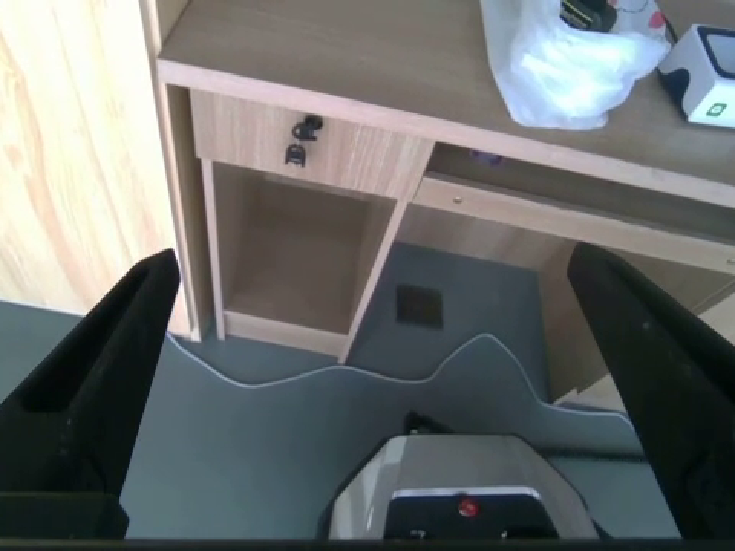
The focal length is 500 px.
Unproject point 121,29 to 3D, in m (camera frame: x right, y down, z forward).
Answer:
(-0.242, -0.242, 0.474)

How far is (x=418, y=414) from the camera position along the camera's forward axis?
1036 millimetres

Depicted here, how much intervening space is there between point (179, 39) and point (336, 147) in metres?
0.20

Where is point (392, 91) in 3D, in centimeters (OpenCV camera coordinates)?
(2.7, -19.9, 54.7)

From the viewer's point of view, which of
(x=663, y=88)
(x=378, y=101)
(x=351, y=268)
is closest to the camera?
(x=378, y=101)

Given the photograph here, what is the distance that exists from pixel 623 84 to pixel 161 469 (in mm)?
907

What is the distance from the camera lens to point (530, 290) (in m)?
1.27

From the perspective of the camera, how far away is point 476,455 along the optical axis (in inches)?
29.59

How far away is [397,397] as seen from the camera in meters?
1.05

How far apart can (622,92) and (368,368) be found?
0.70 m

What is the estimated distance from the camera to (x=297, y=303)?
987mm

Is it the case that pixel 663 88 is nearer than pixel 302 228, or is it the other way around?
pixel 663 88

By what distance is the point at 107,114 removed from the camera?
0.56 m

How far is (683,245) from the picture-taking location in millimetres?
671

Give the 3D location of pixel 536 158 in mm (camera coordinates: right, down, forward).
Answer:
(183, -127, 563)

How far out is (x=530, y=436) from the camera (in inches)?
42.10

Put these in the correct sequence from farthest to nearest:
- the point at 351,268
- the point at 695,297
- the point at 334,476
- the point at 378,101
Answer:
the point at 351,268, the point at 334,476, the point at 695,297, the point at 378,101

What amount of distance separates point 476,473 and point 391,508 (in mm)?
142

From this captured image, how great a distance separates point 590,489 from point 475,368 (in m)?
0.32

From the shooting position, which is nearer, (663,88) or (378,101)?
(378,101)

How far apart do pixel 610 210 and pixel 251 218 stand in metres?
0.69

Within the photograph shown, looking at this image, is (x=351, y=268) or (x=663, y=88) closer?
(x=663, y=88)

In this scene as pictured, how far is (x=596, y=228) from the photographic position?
2.157ft
